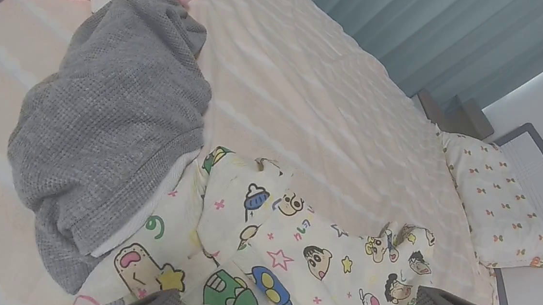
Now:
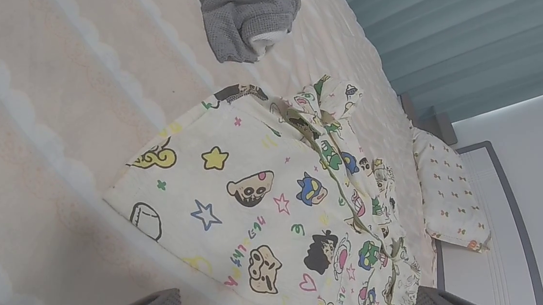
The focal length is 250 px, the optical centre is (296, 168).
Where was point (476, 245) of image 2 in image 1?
[540, 260]
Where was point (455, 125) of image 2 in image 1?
[487, 110]
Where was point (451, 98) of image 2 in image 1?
[474, 82]
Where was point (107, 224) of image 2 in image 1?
out of view
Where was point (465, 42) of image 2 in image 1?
[474, 15]
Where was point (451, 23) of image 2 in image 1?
out of view
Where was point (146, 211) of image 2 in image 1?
out of view
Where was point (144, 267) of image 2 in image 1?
out of view
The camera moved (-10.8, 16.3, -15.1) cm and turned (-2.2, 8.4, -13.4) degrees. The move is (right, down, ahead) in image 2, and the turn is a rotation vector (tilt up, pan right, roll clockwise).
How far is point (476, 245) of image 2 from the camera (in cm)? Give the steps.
In image 1: (540, 260)
Lens distortion: too large to triangulate
Estimated depth ~ 96.0 cm
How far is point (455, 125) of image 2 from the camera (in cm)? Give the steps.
In image 1: (487, 110)
Lens distortion: too large to triangulate
Estimated depth ~ 163.5 cm
